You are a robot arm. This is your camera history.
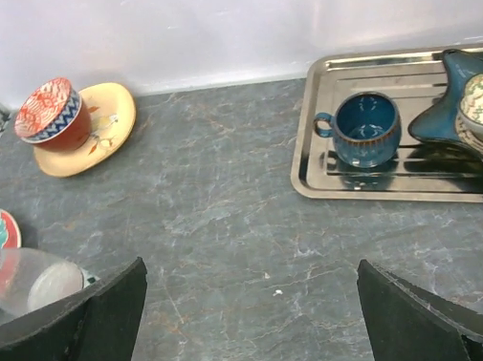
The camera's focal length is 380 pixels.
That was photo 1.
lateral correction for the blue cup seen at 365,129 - right
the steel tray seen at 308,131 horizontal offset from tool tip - right by 7.8 centimetres
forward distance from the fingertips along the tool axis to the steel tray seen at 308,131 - 35.8 centimetres
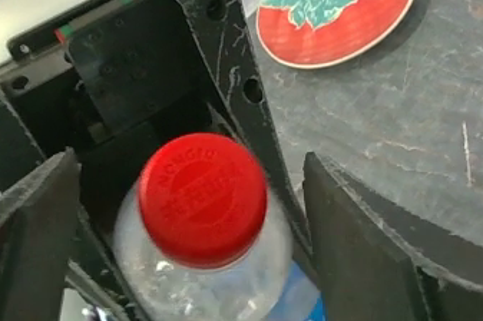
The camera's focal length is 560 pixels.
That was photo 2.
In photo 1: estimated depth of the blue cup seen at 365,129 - 49.6 centimetres
